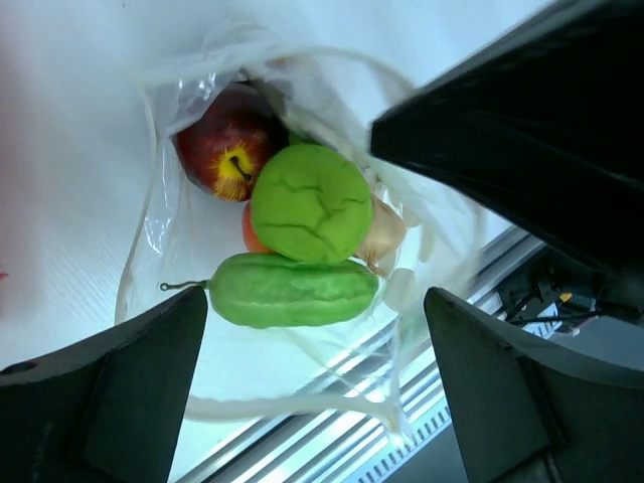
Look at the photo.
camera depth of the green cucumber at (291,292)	21.9 centimeters.
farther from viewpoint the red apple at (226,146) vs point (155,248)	Point (155,248).
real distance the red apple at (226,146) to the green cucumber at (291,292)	9.2 centimeters.
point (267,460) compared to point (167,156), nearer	Point (167,156).
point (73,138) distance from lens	30.1 centimeters.
